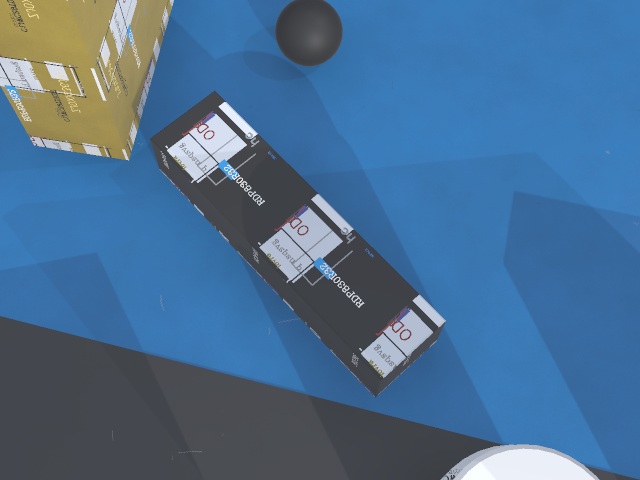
the ball at column 309, row 32 depth value:
0.510 m
the box at column 297, row 243 distance from viewpoint:
0.459 m
point column 521, row 373 distance to camera:
0.472 m
straight-line distance point column 521, row 373 to the box at column 297, row 243:
0.136 m
